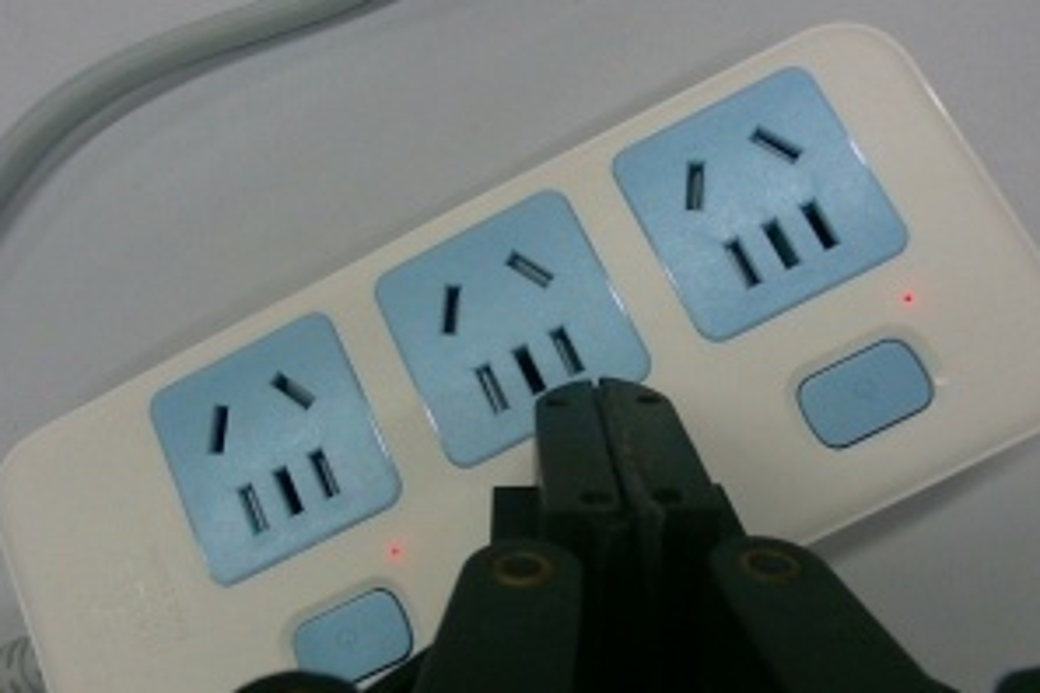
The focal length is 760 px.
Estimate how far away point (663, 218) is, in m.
0.117
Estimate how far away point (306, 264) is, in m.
0.158
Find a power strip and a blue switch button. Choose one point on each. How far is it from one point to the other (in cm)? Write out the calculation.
Power strip: pixel (765, 257), depth: about 11.4 cm
Blue switch button: pixel (866, 393), depth: about 10.9 cm
Offset in the image plane: about 2.4 cm
Depth offset = 11.4 - 10.9 = 0.5 cm
Straight-line distance = sqrt(offset in the image plane^2 + depth offset^2) = sqrt(2.4^2 + 0.5^2) = 2.5 cm
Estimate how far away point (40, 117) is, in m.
0.166
